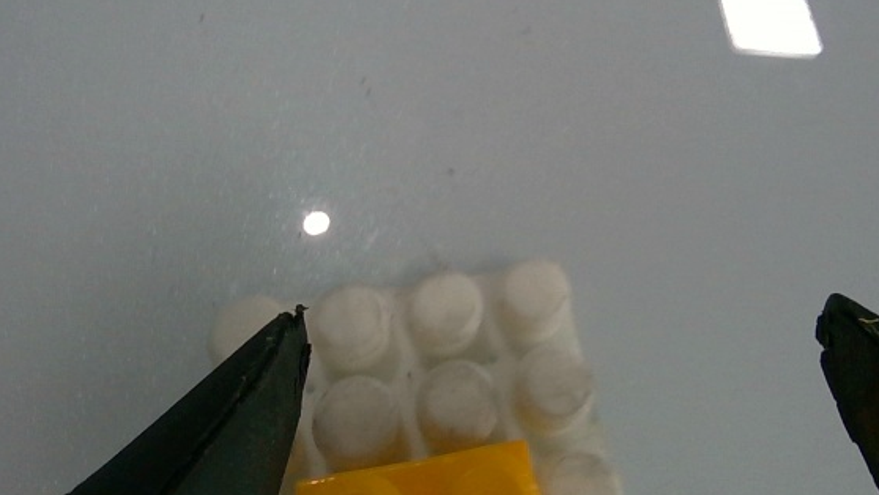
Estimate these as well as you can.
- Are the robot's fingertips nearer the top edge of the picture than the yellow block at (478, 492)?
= yes
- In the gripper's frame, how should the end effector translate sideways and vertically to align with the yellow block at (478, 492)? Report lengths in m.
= left 0.012 / down 0.074
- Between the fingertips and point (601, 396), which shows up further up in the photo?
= the fingertips
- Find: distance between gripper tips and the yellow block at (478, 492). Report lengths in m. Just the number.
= 0.076
